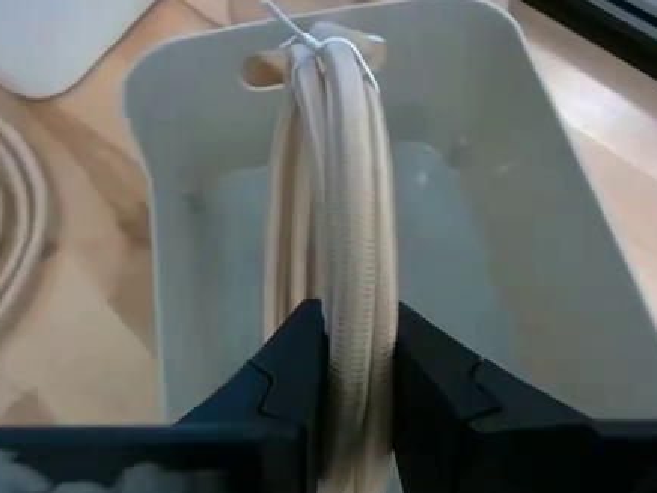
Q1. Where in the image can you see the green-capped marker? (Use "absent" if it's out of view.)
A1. absent

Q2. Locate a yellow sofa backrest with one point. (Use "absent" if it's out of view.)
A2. absent

